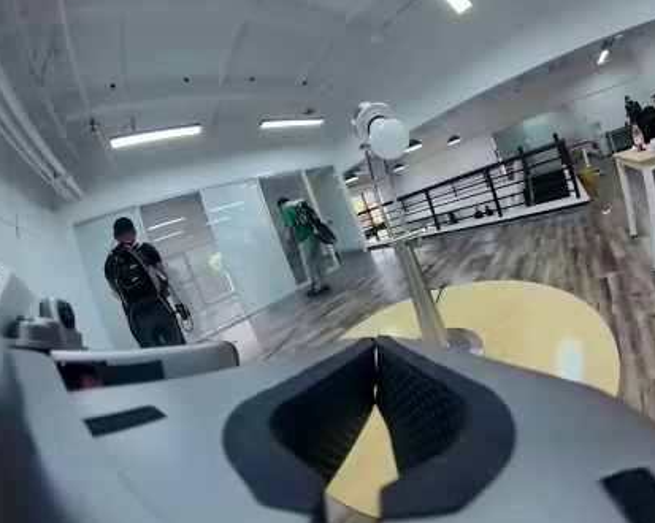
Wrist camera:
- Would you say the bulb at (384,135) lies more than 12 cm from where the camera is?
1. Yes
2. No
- 1.
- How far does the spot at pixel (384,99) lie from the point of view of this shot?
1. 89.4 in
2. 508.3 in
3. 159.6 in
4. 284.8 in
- 3.
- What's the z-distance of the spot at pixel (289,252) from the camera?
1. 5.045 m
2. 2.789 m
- 1.
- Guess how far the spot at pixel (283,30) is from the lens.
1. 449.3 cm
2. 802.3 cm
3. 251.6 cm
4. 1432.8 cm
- 3.
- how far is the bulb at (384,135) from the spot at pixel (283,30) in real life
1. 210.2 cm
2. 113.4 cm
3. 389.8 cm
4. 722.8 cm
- 3.
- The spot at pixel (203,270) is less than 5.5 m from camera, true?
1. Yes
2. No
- 1.
